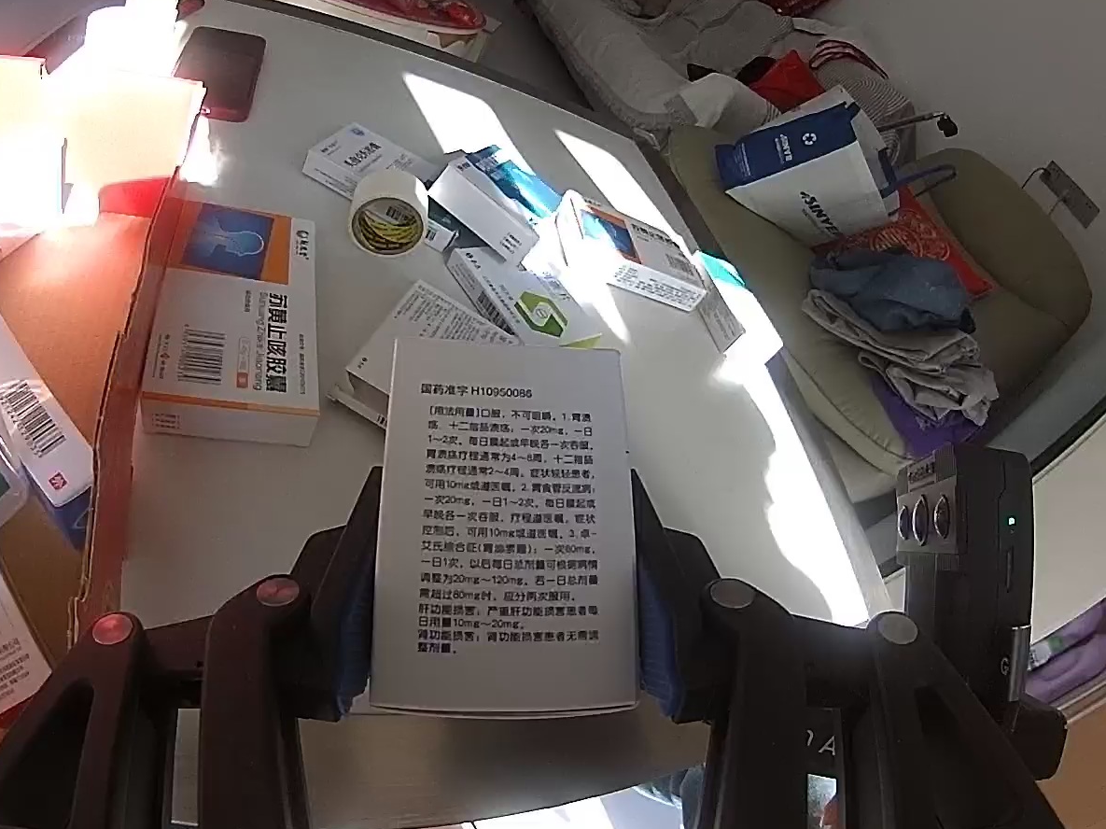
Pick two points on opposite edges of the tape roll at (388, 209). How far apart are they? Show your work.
Real span ≈ 5.5 cm
Opposite edges: (389, 169), (389, 256)
Span in pixels = 256 − 169 = 87 px
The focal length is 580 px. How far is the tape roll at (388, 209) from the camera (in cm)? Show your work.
Distance = focal length × real span / span in pixels = 580 × 5.5 / 87 = 36.7 cm
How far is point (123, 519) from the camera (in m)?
0.169
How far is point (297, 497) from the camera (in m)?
0.228
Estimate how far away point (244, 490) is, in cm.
21.8
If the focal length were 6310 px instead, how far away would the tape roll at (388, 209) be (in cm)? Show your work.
Distance = focal length × real span / span in pixels = 6310 × 5.5 / 87 = 398.9 cm
